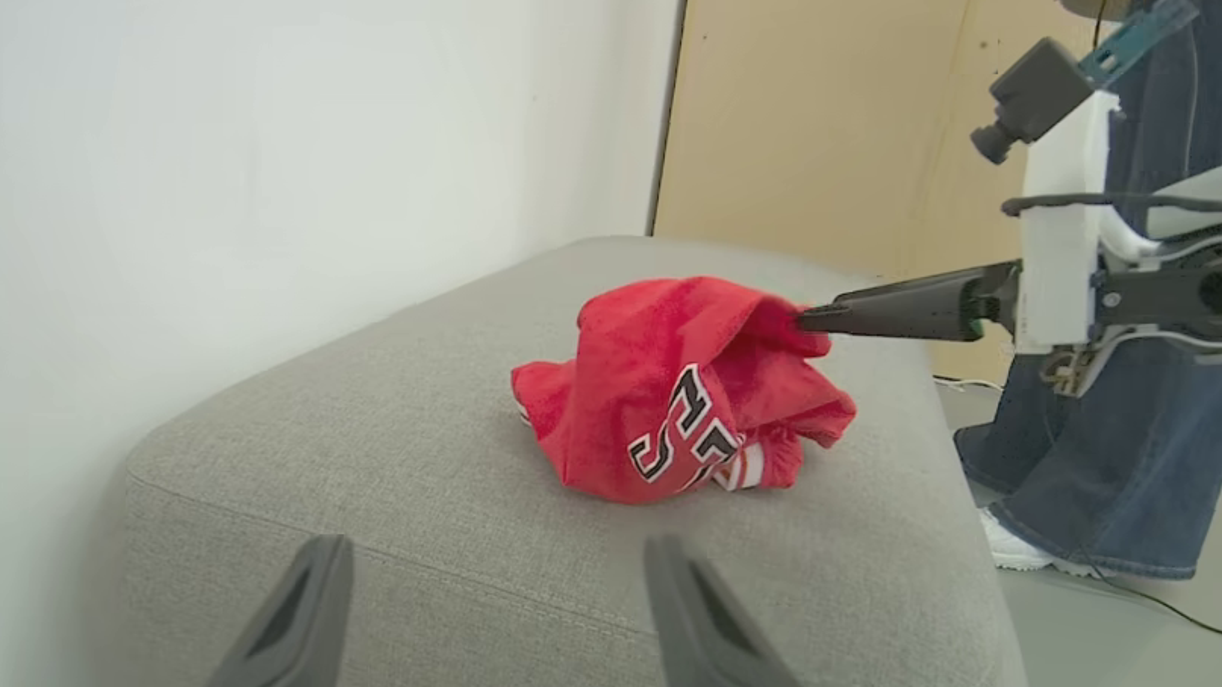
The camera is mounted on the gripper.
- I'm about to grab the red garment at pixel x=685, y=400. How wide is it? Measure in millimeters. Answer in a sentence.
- For the red garment at pixel x=685, y=400, the width is 96 mm.
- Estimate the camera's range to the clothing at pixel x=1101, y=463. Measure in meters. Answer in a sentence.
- In camera coordinates, the clothing at pixel x=1101, y=463 has a depth of 0.905 m.
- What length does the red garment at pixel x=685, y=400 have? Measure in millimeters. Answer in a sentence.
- The length of the red garment at pixel x=685, y=400 is about 153 mm.
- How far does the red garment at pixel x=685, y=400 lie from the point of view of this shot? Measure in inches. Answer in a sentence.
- Along the camera's viewing axis, the red garment at pixel x=685, y=400 is 12.7 in out.
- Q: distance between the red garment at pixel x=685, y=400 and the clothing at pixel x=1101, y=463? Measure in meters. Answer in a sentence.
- The real-world distance between the red garment at pixel x=685, y=400 and the clothing at pixel x=1101, y=463 is approximately 0.892 m.
